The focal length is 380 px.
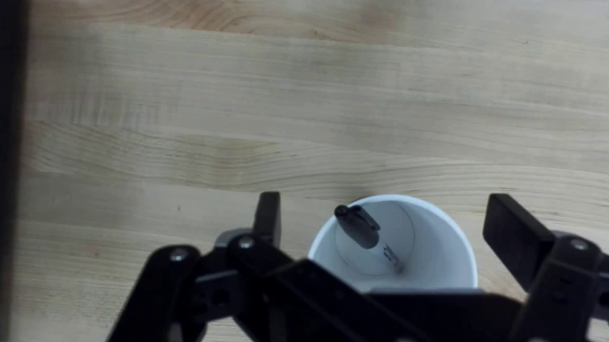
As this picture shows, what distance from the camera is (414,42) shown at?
0.956 ft

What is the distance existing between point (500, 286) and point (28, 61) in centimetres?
42.4

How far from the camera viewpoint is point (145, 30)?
1.019ft

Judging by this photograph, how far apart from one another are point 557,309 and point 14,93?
1.255 ft

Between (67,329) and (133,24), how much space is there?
0.263m

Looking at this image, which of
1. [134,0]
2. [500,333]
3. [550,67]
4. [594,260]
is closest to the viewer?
[500,333]

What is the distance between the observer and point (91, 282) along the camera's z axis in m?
0.326

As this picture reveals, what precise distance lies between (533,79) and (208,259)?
0.920 feet

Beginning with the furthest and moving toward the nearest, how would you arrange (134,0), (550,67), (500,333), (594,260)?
(134,0), (550,67), (594,260), (500,333)

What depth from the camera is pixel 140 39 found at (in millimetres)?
311

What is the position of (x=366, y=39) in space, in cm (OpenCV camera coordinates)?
(4.9, -10.2, 29.4)

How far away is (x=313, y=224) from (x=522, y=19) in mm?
224

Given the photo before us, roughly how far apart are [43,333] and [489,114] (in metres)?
0.411

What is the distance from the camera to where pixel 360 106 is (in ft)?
0.976

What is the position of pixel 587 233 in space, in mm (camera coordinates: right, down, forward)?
(217, 48, 287)

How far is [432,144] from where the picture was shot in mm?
294

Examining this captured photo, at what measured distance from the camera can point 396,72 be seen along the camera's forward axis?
11.56 inches

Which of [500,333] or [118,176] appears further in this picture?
[118,176]

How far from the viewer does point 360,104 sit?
29.7cm

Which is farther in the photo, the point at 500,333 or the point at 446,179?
the point at 446,179

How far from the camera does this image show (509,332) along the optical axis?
3.11 inches

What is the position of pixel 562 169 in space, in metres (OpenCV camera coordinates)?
(0.196, -0.001, 0.286)

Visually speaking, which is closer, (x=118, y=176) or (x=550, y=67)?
(x=550, y=67)
